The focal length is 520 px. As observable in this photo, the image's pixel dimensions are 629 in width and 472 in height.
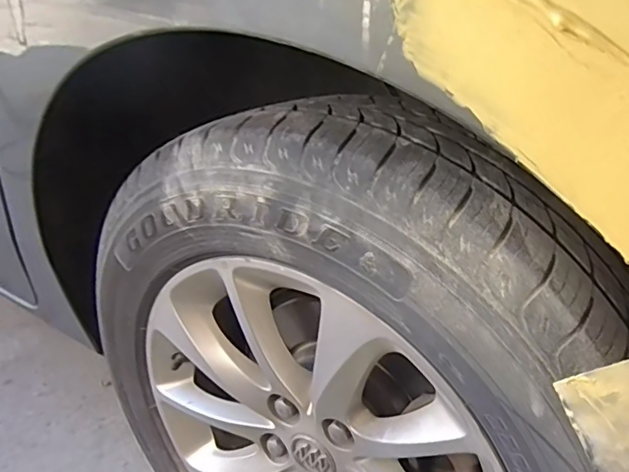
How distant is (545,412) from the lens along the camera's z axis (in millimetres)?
317

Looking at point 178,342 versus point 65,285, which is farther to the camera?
point 65,285

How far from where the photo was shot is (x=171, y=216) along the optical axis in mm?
483

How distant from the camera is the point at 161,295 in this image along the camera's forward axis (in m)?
0.569

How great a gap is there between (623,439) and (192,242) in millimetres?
373

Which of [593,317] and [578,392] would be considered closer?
[578,392]

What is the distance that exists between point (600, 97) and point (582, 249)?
0.166 metres

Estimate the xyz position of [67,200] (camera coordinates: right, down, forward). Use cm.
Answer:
(-28.8, -3.9, 68.1)

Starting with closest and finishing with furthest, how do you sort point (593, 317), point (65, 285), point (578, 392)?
point (578, 392)
point (593, 317)
point (65, 285)

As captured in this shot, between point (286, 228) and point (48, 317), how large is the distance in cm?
108.6

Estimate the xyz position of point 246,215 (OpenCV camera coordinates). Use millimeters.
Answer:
(-50, -14, 424)

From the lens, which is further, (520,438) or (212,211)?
(212,211)

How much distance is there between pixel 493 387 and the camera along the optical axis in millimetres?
335

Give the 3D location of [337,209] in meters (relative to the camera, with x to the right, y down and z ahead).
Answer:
(0.018, -0.018, 0.372)

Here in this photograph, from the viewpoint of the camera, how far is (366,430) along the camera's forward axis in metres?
0.474

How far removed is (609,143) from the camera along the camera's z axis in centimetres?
21.7

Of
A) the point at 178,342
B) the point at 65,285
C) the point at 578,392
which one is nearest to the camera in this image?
the point at 578,392

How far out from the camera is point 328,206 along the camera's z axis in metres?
0.375

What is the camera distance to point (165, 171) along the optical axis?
1.598 ft

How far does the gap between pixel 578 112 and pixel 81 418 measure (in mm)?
1059

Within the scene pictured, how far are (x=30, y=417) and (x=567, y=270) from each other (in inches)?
40.88

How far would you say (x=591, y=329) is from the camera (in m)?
0.309

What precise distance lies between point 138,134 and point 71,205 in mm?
129
